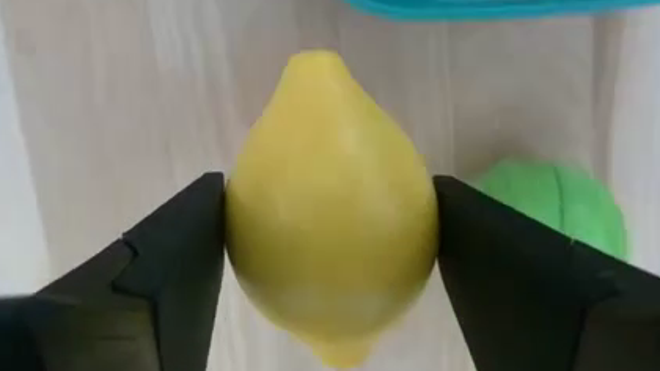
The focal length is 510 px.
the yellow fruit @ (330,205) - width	44 millimetres
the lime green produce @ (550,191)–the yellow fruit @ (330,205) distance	81 millimetres
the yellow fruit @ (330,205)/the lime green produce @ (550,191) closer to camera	The yellow fruit
